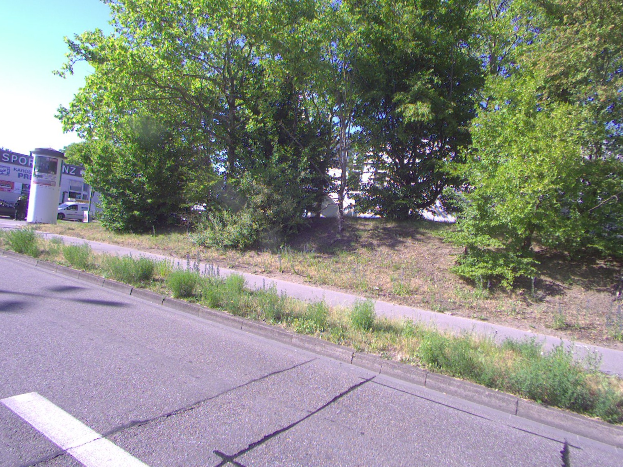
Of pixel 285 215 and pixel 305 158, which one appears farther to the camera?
pixel 305 158

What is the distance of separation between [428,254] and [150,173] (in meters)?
11.6

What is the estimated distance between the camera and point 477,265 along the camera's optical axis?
33.4 ft

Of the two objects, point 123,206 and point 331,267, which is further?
point 123,206

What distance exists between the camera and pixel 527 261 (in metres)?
9.30

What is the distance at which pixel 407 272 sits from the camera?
36.4ft

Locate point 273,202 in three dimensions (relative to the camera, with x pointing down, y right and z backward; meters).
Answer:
(-1.12, -1.46, -14.63)

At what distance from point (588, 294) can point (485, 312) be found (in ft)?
8.78

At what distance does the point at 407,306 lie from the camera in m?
9.06

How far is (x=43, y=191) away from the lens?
69.0ft

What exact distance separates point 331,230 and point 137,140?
9.10 metres

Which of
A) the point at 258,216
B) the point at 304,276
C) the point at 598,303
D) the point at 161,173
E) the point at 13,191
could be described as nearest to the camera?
the point at 598,303

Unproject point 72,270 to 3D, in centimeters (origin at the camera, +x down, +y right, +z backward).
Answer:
(86, -571, -921)

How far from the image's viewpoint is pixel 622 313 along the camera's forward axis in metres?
7.19

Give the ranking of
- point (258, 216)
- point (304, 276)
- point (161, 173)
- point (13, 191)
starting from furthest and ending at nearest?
point (13, 191), point (161, 173), point (258, 216), point (304, 276)

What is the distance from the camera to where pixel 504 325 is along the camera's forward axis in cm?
802

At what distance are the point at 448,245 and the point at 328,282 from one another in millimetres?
4427

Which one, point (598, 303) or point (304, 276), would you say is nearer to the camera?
point (598, 303)

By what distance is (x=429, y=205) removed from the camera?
16.5 m

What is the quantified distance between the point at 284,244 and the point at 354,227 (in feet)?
9.71

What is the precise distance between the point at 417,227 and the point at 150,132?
492 inches

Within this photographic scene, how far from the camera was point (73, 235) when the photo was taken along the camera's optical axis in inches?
686

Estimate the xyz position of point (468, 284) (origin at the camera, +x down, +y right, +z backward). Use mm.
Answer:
(1296, 4160, -10105)
